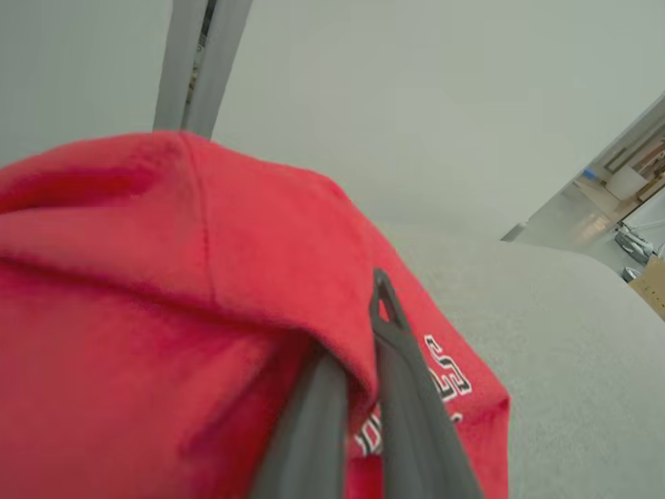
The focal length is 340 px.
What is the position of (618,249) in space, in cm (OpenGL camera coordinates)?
(221.6, -0.3, -246.8)

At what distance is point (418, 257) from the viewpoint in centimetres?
34.6

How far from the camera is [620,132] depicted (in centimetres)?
82.9

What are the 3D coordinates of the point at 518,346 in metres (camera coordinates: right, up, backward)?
(0.177, -0.093, -0.312)

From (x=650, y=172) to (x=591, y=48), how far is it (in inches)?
150.72

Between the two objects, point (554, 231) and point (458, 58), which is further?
point (554, 231)

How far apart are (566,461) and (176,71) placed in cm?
57.9

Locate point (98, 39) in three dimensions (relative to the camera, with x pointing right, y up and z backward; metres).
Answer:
(-0.266, 0.239, -0.386)

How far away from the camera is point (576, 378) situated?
32.6cm

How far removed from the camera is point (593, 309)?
1.556ft

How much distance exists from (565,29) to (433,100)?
0.261 m

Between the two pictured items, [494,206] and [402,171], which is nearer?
[402,171]

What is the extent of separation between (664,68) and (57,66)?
114.3cm

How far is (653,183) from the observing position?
317.9 cm

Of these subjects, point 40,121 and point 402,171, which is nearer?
point 40,121

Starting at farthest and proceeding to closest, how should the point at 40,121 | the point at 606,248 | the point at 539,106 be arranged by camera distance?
the point at 606,248 → the point at 539,106 → the point at 40,121

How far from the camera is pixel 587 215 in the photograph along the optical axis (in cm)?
271.6

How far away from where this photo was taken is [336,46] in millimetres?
473

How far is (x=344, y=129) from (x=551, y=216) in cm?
215.5

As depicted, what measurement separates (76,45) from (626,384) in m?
0.742

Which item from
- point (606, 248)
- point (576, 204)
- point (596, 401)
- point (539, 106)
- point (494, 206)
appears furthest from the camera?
point (576, 204)

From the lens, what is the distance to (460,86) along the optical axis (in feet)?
1.919

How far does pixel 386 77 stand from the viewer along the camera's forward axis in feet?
1.745
